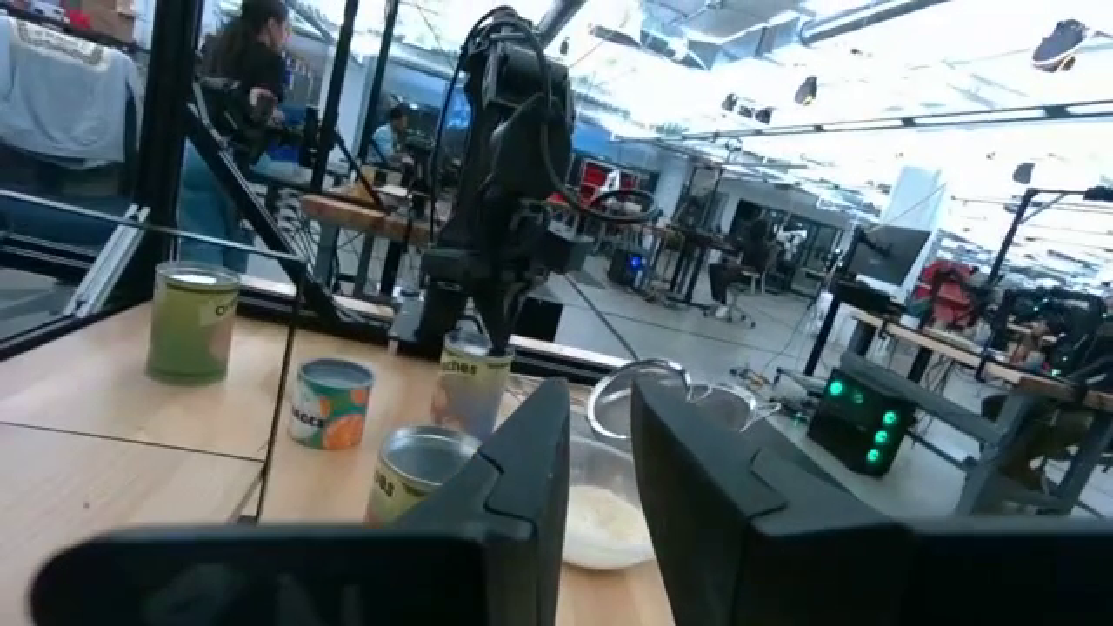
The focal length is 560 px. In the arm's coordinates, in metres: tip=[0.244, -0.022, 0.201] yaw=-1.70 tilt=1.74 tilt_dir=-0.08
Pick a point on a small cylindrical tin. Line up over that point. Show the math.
Small cylindrical tin: at (334, 381)
Going straight down, the gripper lands: below the image
Offset right in the image ≈ -0.164 m
Offset up in the image ≈ 0.352 m
Image right, in the arm's axes = (cos(yaw), sin(yaw)) = (cos(-1.70), sin(-1.70)) = (-0.129, -0.992)
Image up, in the arm's axes = (-sin(yaw), cos(yaw)) = (0.992, -0.129)
Move = offset right * image right + offset up * image up = -0.164 * (-0.129, -0.992) + 0.352 * (0.992, -0.129) = (0.370, 0.117) m
Target = tip + move = (0.244, -0.022) + (0.370, 0.117) = (0.614, 0.095) m
Distance to move = sqrt(0.370^2 + 0.117^2) = 0.388 m
Lined up to begin with (within 0.02 m)? 0.388 >= 0.02, so no
